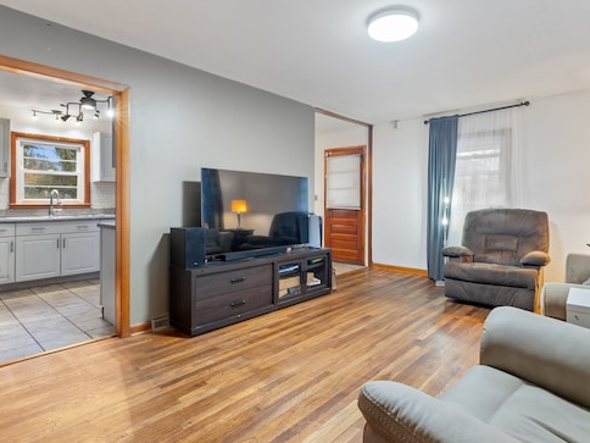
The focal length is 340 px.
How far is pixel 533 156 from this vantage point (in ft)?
13.0

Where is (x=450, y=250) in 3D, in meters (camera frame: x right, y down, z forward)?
(1.83, 0.34, 3.81)

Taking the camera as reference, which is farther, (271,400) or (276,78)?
(276,78)

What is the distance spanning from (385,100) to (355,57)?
4.73ft

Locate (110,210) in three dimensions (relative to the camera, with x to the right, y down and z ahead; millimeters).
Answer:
(-2988, -197, 5923)

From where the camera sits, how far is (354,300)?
390 centimetres

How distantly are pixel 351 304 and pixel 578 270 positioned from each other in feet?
6.96

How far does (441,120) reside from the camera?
4.60 m

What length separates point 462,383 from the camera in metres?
1.24

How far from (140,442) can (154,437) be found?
0.06 m

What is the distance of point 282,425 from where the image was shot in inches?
70.8

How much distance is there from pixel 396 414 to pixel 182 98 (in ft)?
10.7

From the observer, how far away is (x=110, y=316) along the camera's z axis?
11.1ft

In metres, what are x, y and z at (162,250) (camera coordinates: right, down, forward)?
(-1.18, 0.26, 3.25)

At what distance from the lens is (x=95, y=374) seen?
243 centimetres

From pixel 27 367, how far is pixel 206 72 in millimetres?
2799

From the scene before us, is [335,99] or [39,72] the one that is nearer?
[39,72]

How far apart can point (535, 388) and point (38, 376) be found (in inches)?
112

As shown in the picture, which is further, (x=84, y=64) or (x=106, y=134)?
(x=106, y=134)

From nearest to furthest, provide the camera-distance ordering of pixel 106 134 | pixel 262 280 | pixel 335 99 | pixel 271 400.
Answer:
pixel 271 400, pixel 262 280, pixel 335 99, pixel 106 134

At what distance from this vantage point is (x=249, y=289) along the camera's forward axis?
3361 mm

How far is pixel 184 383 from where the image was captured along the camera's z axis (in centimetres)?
224

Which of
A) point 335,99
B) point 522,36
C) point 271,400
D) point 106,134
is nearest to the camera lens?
point 271,400
